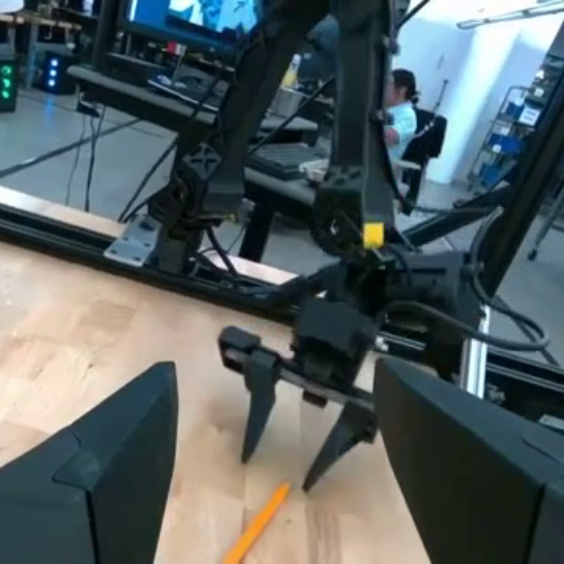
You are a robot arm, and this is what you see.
how far r the fingers from the orange pencil
A. 285 millimetres B. 129 millimetres C. 191 millimetres D. 86 millimetres
Answer:
A.
